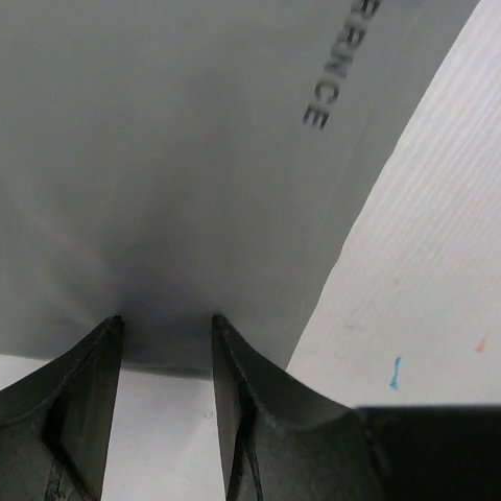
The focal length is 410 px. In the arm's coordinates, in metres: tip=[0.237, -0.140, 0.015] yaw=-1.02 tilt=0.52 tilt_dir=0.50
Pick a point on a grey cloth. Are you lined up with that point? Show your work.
Grey cloth: pixel (163, 156)
Going straight down, the gripper lands at: (168, 315)
Offset right in the image ≈ -0.002 m
Offset up in the image ≈ 0.059 m
Image right, in the arm's axes = (cos(yaw), sin(yaw)) = (cos(-1.02), sin(-1.02)) = (0.523, -0.852)
Image up, in the arm's axes = (-sin(yaw), cos(yaw)) = (0.852, 0.523)
Move = offset right * image right + offset up * image up = -0.002 * (0.523, -0.852) + 0.059 * (0.852, 0.523) = (0.049, 0.033) m
Target = tip + move = (0.237, -0.140) + (0.049, 0.033) = (0.286, -0.107) m
Distance to move = sqrt(0.049^2 + 0.033^2) = 0.059 m
Lined up (within 0.02 m)? 0.059 >= 0.02, so no
